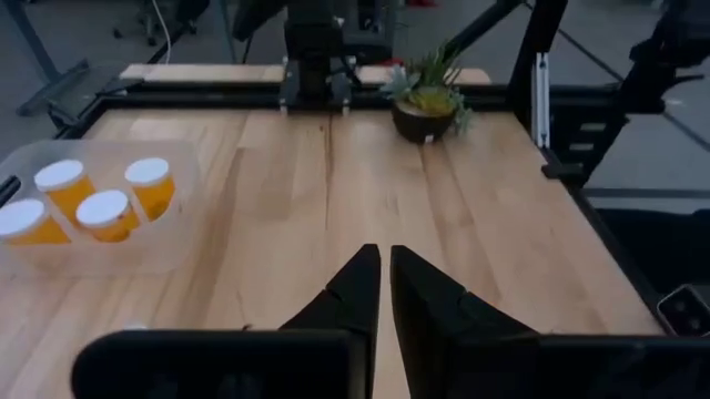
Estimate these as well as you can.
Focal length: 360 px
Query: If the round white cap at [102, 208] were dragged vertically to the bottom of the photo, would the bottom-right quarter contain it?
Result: no
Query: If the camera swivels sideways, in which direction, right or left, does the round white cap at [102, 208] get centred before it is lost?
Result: left
